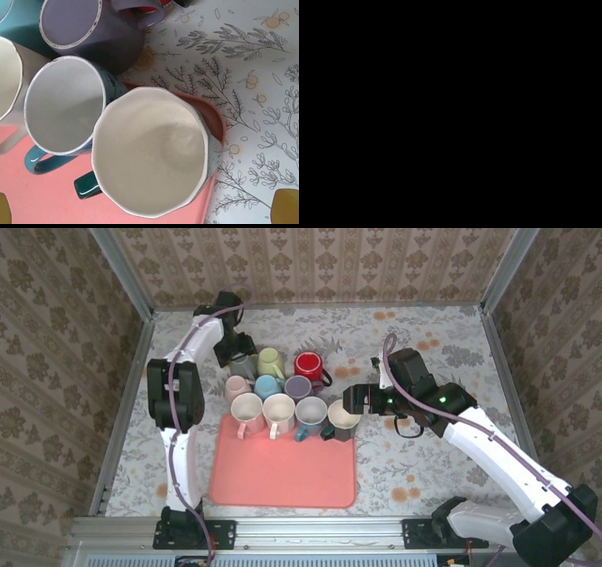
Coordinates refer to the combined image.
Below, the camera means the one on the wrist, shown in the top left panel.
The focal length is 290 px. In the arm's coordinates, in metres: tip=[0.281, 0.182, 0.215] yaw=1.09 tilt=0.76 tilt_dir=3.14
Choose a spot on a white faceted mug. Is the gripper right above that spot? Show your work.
White faceted mug: pixel (149, 151)
Spot straight below the gripper: (197, 184)
Gap right in the picture ≈ -0.052 m
Gap up in the picture ≈ 0.022 m
Picture right, in the arm's axes = (cos(yaw), sin(yaw)) = (cos(1.09), sin(1.09)) = (0.462, 0.887)
Picture up, in the arm's axes = (-sin(yaw), cos(yaw)) = (-0.887, 0.462)
Move = gap right · picture right + gap up · picture up = -0.052 · (0.462, 0.887) + 0.022 · (-0.887, 0.462) = (-0.044, -0.036) m
Target = tip + move = (0.281, 0.182) + (-0.044, -0.036) = (0.237, 0.146) m
Distance to move = √((-0.044)² + (-0.036)²) = 0.057 m
Lined up (within 0.02 m)? 0.057 ≥ 0.02, so no
